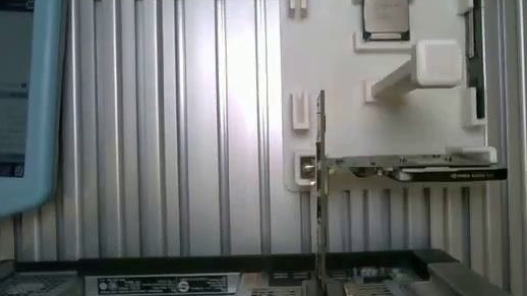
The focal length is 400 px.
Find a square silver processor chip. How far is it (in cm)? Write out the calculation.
Position in the image: (386, 3)
Opposite edges: (363, 14), (409, 12)
Size in the image = √((409 − 363)² + (14 − 12)²) = 46 px
Physical size ≈ 4.4 cm
Depth = focal length × physical size ÷ size in the image = 400 × 4.4 ÷ 46 = 38.3 cm
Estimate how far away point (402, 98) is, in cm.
38.6
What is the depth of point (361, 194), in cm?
39.6
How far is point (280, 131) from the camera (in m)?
0.392
